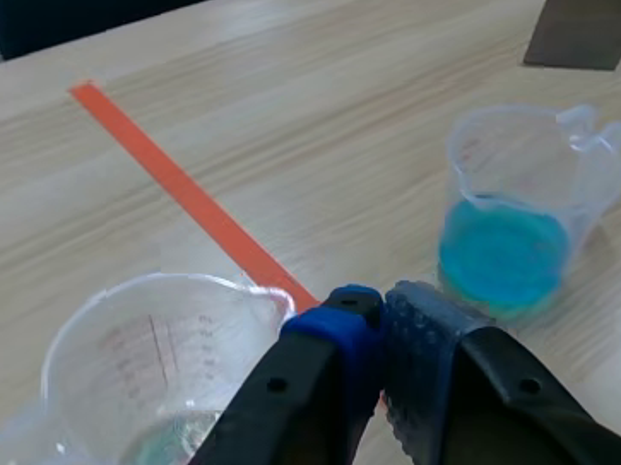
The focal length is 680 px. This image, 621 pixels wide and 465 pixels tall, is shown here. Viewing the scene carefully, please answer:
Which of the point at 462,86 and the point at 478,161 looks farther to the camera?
the point at 462,86

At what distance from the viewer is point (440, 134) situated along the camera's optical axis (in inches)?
20.15

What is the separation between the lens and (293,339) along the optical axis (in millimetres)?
89

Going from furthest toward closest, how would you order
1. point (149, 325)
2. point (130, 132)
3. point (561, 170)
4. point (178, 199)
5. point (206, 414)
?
point (130, 132), point (178, 199), point (561, 170), point (206, 414), point (149, 325)

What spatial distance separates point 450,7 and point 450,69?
116 millimetres

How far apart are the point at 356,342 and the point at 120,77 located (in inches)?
19.66

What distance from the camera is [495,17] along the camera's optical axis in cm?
65.2

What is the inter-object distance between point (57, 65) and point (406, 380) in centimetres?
52.7

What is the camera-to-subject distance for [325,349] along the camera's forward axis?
8.6 centimetres

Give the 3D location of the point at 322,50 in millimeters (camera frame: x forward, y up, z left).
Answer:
(593, 156, -11)

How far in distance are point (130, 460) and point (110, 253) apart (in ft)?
0.461

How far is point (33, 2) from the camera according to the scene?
0.589m

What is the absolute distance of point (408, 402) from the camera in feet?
0.327

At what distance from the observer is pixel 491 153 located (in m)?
0.401

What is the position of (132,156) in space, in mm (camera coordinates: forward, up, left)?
(476, 52, 123)

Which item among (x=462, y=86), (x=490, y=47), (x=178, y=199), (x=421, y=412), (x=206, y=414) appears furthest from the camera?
(x=490, y=47)

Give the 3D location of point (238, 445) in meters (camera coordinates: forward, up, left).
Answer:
(0.066, -0.021, 0.007)

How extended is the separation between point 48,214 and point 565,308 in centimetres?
32.4

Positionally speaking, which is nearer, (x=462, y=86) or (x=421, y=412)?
(x=421, y=412)

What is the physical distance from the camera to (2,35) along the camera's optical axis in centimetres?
58.7

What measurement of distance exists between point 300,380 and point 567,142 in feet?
1.151

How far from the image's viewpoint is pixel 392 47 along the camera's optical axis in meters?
0.602
